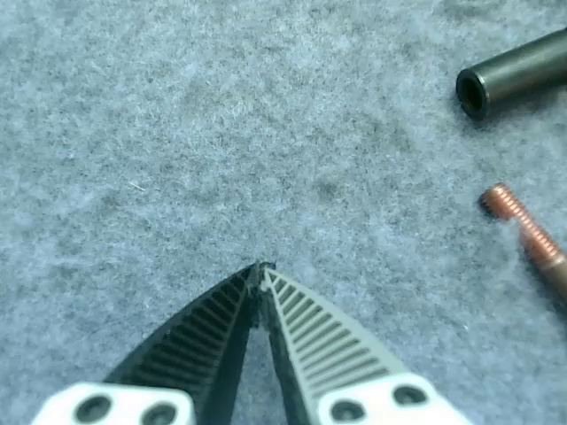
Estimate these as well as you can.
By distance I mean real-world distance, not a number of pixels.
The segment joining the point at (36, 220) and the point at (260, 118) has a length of 8.8 centimeters.
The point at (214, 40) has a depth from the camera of 14.7 centimeters.
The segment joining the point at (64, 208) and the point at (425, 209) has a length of 12.7 centimeters.
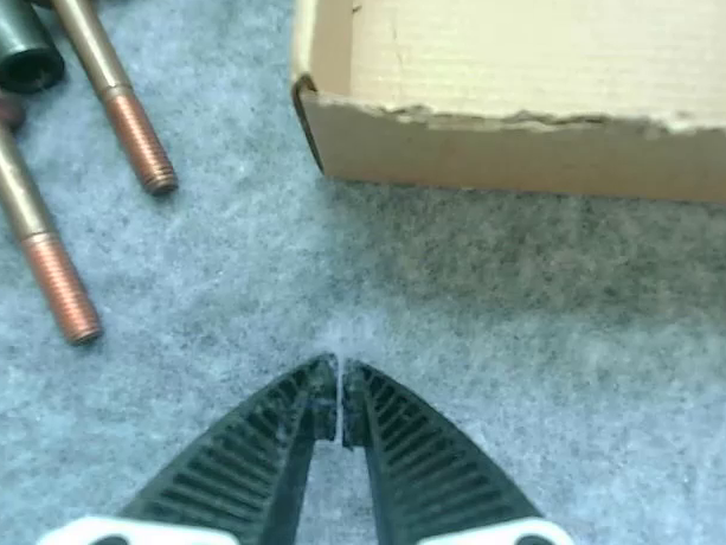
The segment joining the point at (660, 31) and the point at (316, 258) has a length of 11.5 centimeters.
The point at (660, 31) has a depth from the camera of 14.8 centimeters.
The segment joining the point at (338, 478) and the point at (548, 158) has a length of 9.1 centimeters.
